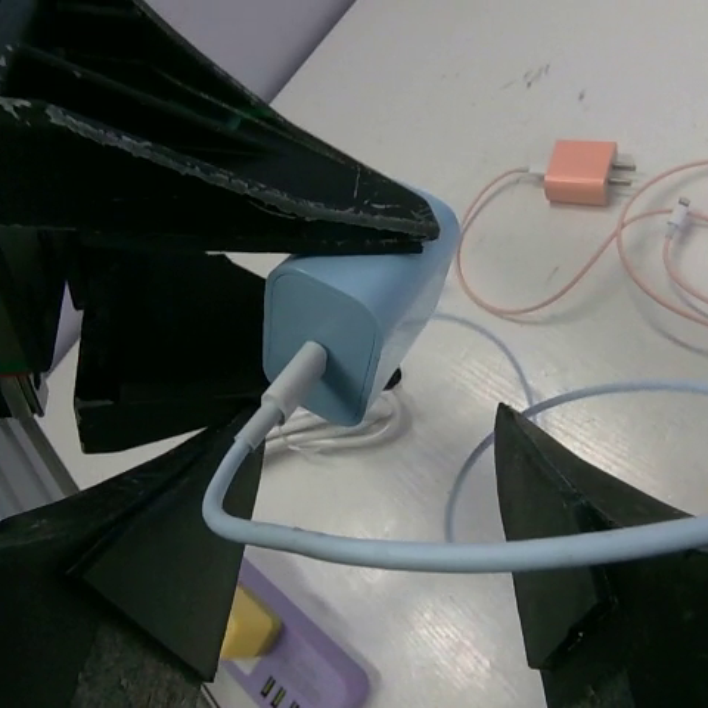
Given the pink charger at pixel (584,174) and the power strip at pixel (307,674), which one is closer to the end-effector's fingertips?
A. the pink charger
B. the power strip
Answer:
B
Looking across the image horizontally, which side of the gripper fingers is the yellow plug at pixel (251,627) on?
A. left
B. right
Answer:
A
